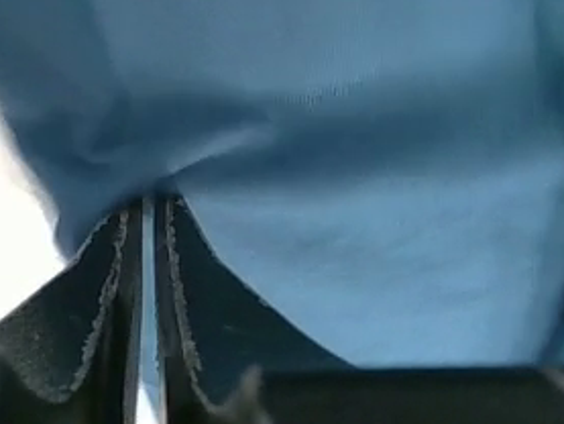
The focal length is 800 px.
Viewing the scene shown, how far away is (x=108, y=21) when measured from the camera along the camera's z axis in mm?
130

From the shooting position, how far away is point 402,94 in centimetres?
15.7

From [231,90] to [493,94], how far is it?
5.4 centimetres

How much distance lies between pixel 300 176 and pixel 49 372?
3.75 inches

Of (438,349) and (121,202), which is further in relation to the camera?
(438,349)

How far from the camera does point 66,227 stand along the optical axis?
0.157m

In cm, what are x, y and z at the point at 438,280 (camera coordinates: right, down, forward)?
(3.7, 1.6, 20.4)

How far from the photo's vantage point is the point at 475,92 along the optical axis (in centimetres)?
16.2

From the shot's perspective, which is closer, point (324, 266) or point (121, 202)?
point (121, 202)

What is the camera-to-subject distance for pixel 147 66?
0.138m

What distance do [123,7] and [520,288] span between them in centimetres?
13.0

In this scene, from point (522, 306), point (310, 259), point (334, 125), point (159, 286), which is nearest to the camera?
point (159, 286)

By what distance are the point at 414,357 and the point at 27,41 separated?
0.139 meters

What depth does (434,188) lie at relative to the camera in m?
0.172

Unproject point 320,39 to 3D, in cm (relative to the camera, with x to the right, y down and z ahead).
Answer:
(0.7, -3.1, 14.4)

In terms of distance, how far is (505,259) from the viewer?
0.203 metres

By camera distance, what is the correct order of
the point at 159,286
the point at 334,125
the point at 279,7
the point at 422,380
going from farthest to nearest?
the point at 334,125 → the point at 279,7 → the point at 159,286 → the point at 422,380

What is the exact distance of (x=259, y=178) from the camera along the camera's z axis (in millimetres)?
159

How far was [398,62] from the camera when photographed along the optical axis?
15.2 centimetres

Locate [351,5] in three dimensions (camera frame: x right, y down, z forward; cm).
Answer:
(1.2, -3.6, 14.0)

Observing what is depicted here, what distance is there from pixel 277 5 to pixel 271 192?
0.040 metres

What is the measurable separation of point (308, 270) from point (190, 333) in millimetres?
101

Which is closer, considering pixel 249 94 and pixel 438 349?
pixel 249 94
